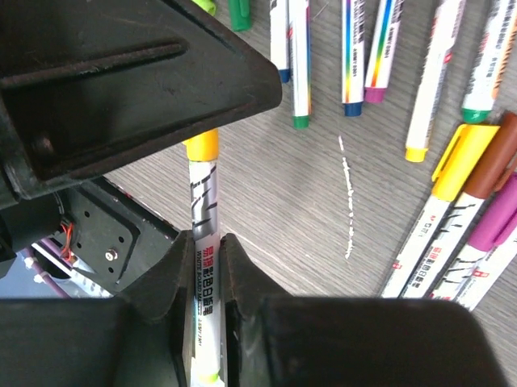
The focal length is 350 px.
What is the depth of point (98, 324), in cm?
3.3
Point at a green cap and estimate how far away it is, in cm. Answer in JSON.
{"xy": [242, 20], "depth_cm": 19.4}
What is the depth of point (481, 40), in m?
0.15
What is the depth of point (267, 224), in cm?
24.4
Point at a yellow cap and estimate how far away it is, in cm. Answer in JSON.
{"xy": [473, 136], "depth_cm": 16.5}
